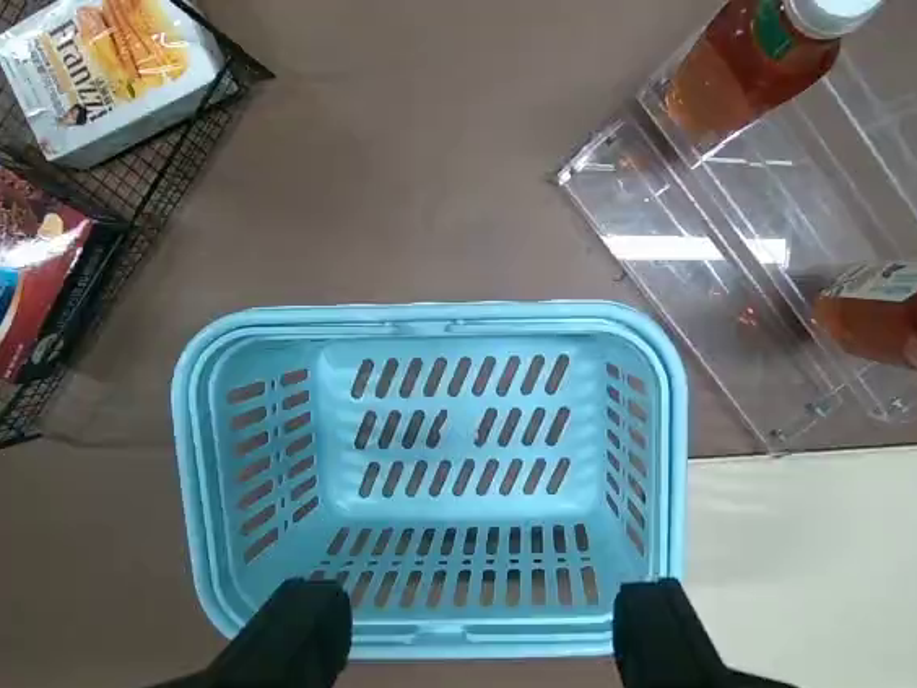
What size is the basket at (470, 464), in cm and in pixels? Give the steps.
Actual size ≈ 32.0 cm
Edge pixels: (181, 480), (683, 480)
Size in pixels = 683 - 181 = 502 px
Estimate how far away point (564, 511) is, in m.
0.582
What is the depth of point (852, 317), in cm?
43.3
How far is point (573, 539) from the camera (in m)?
0.539
